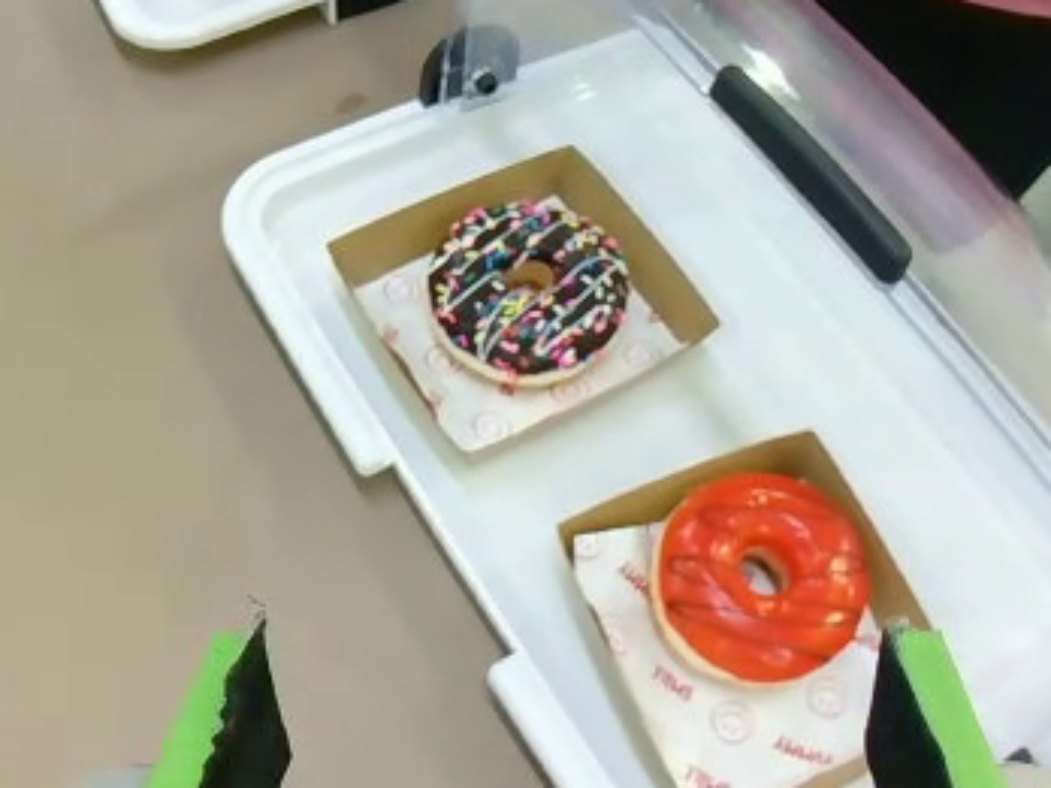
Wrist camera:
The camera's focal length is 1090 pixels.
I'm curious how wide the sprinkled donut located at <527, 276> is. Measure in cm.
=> 9.1 centimetres
